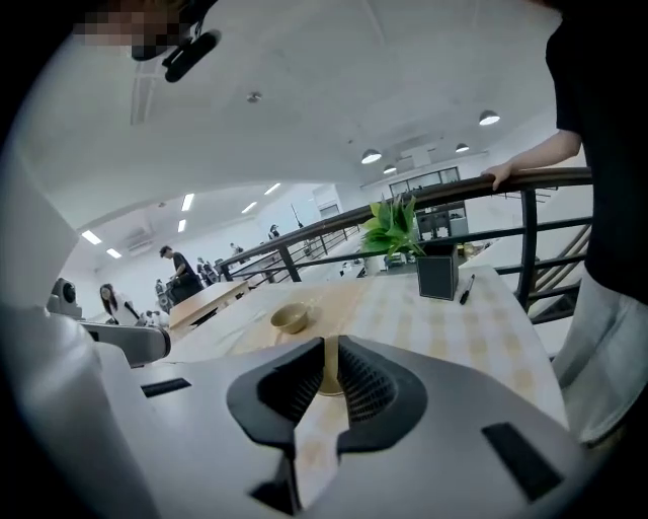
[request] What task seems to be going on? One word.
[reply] Grasping
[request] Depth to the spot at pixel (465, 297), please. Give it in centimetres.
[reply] 28.4
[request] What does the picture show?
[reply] A robot gripper reaches over a table with a checked cloth in a large white room, while a person stands at the right with a hand on a railing.
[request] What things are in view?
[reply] A black gripper, a bowl, a potted plant, a pen, a table with a checked cloth, a railing, ceiling lights and a few people are in view.
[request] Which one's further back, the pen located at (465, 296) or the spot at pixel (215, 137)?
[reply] spot at pixel (215, 137)
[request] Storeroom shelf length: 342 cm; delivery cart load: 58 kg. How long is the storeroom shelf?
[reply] 342 cm
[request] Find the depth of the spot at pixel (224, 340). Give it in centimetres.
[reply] 46.6
